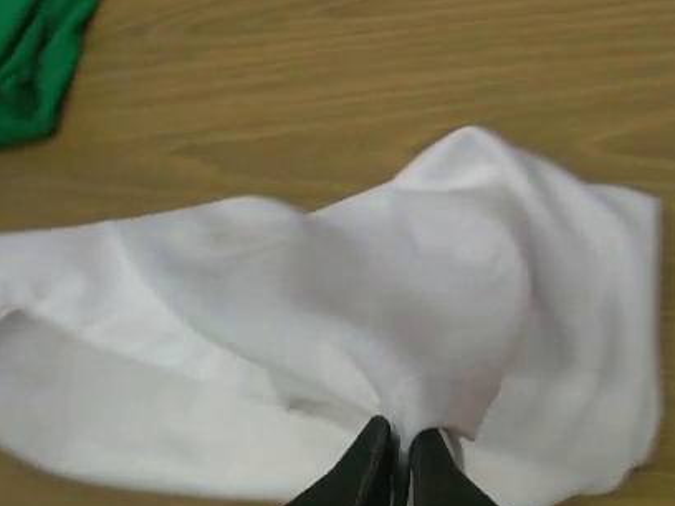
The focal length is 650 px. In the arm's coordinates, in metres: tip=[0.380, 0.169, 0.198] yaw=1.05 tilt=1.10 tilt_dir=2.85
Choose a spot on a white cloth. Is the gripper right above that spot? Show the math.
White cloth: at (442, 283)
Where the gripper would land: (562, 445)
Gap right in the image: about -0.041 m
Gap up in the image: about 0.072 m
Image right, in the arm's axes = (cos(yaw), sin(yaw)) = (cos(1.05), sin(1.05)) = (0.498, 0.867)
Image up, in the arm's axes = (-sin(yaw), cos(yaw)) = (-0.867, 0.498)
Move = gap right * image right + gap up * image up = -0.041 * (0.498, 0.867) + 0.072 * (-0.867, 0.498) = (-0.083, 0.000) m
Target = tip + move = (0.380, 0.169) + (-0.083, 0.000) = (0.297, 0.169) m
Length of the move = sqrt((-0.083)^2 + 0.000^2) = 0.083 m
Lined up (within 0.02 m)? 0.083 >= 0.02, so no
